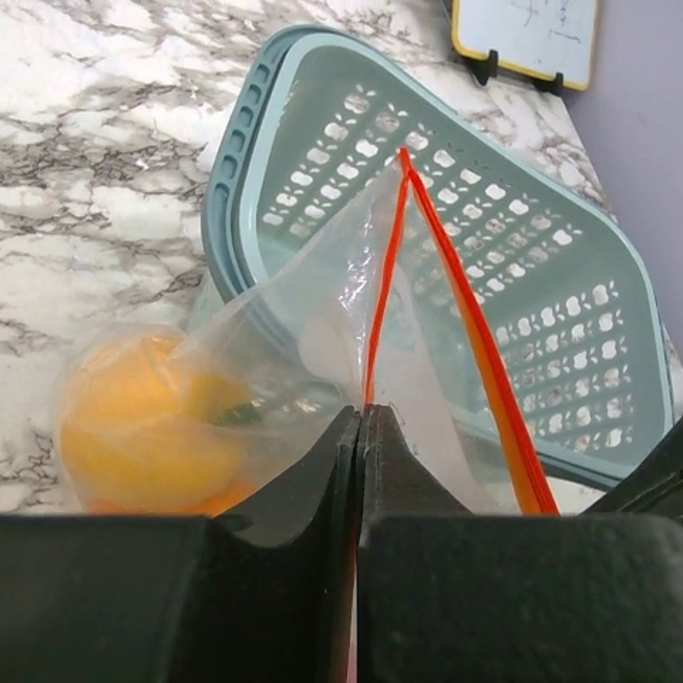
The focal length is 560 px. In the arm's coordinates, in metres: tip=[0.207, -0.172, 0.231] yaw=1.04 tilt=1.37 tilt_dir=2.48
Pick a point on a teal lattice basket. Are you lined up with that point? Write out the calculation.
Teal lattice basket: at (256, 143)
Spot straight below the gripper: (161, 527)
Offset right in the picture ≈ -0.025 m, ignoring height (the point only appears right of the landing spot because of the viewpoint)
Offset up in the picture ≈ 0.124 m
Picture right, in the arm's axes = (cos(yaw), sin(yaw)) = (cos(1.04), sin(1.04)) = (0.506, 0.862)
Picture up, in the arm's axes = (-sin(yaw), cos(yaw)) = (-0.862, 0.506)
Move = offset right · picture right + offset up · picture up = -0.025 · (0.506, 0.862) + 0.124 · (-0.862, 0.506) = (-0.120, 0.041) m
Target = tip + move = (0.207, -0.172) + (-0.120, 0.041) = (0.087, -0.131) m
Distance to move = √((-0.120)² + 0.041²) = 0.127 m
Lined up (within 0.02 m)? 0.127 ≥ 0.02, so no
